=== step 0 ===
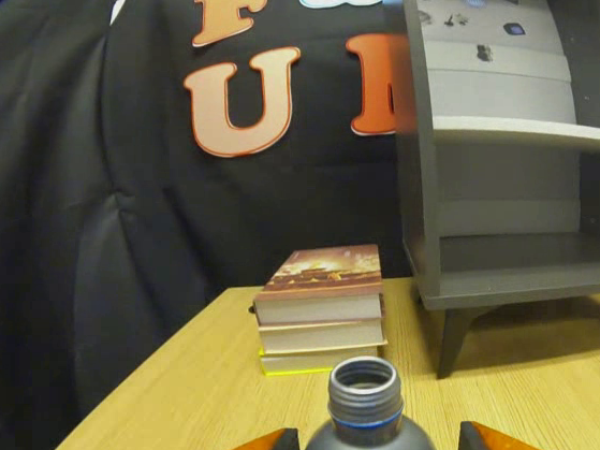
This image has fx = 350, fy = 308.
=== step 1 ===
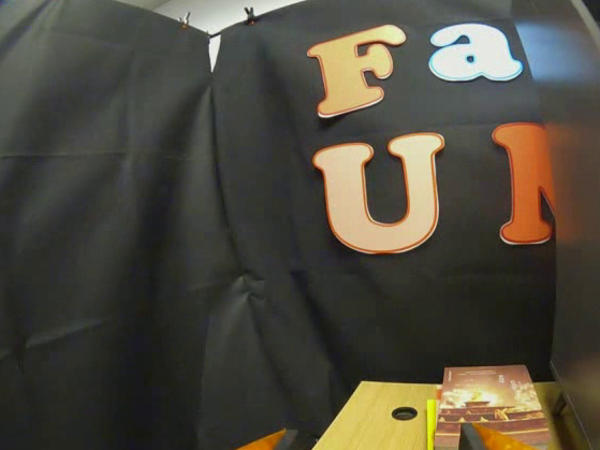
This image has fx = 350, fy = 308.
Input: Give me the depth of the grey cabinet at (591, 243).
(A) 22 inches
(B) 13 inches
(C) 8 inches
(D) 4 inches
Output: B
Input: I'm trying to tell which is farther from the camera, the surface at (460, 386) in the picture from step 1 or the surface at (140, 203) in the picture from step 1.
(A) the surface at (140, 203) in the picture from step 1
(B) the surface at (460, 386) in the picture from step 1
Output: A
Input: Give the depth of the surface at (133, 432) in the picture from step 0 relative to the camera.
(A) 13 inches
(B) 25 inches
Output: A
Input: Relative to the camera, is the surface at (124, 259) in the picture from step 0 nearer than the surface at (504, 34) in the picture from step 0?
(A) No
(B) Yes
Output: A
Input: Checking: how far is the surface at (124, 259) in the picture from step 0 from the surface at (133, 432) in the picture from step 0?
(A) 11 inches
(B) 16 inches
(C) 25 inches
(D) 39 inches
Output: C
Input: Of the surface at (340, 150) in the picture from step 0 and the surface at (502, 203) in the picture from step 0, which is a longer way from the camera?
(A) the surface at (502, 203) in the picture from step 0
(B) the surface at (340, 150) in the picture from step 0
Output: B
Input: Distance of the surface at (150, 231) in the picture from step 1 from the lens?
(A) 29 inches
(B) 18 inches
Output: A
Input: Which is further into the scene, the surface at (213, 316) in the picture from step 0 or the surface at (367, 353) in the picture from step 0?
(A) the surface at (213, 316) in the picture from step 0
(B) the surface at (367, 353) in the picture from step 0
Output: A
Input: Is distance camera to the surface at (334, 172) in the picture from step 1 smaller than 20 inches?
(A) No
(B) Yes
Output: A
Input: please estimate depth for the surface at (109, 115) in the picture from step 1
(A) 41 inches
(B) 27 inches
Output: B
